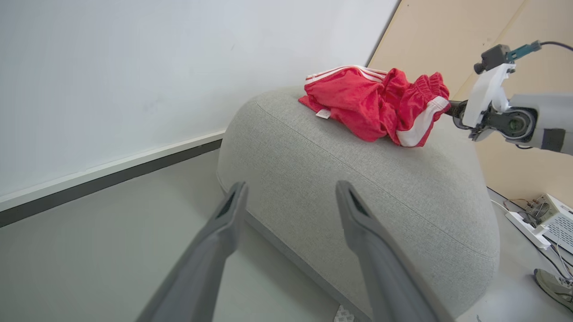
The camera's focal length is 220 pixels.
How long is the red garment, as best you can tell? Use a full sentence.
Judging from the image, the red garment is about 24.7 centimetres long.
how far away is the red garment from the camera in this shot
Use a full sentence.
The camera is separated from the red garment by 36.5 centimetres.
